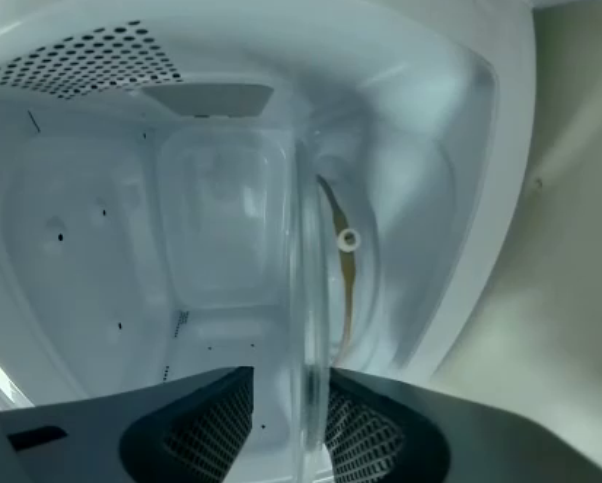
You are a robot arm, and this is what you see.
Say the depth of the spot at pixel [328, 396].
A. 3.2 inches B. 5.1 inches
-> A.
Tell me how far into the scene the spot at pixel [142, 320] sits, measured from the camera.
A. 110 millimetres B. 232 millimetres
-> B.
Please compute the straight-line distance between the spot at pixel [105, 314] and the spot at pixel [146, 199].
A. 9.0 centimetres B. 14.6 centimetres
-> B.
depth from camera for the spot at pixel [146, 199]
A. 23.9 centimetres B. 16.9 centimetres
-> A.
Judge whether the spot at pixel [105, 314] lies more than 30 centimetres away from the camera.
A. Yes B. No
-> B.
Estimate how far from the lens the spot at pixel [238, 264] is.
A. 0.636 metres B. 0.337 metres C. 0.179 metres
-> B.
